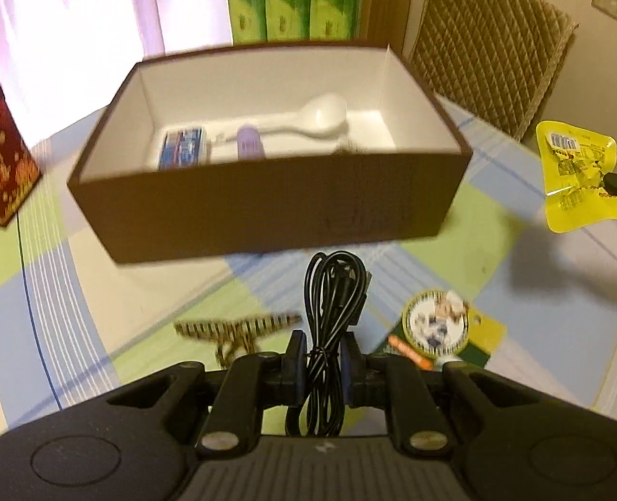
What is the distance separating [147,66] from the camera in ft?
1.26

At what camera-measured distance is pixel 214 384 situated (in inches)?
3.58

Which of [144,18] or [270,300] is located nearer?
[270,300]

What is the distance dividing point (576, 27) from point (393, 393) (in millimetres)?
941

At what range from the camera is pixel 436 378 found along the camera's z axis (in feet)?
0.29

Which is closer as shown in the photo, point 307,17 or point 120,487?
point 120,487

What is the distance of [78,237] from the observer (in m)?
0.35

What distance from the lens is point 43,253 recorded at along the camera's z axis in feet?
1.10

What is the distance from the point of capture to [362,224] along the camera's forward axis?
32.4 centimetres

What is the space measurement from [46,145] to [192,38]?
786 millimetres

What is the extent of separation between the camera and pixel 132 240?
301mm

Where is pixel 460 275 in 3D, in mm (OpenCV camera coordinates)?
(150, 25, 329)

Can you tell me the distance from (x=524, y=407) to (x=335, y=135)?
43.5 cm

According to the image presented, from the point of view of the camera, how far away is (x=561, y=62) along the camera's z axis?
61.2 centimetres

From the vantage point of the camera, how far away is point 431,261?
0.34 metres

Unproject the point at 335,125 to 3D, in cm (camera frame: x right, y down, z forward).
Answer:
(3.4, -16.2, 44.0)

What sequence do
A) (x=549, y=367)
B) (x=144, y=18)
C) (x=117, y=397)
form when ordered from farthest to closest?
(x=144, y=18), (x=549, y=367), (x=117, y=397)

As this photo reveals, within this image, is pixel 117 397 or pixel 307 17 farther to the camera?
pixel 307 17

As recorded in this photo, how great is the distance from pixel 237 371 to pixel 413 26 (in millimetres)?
1161

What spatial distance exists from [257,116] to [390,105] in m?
0.19

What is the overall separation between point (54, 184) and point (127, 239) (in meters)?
0.23

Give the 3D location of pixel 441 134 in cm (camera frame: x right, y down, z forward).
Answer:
(12.5, -11.1, 30.9)

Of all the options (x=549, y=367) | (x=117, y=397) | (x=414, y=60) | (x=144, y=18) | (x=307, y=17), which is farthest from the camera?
(x=144, y=18)
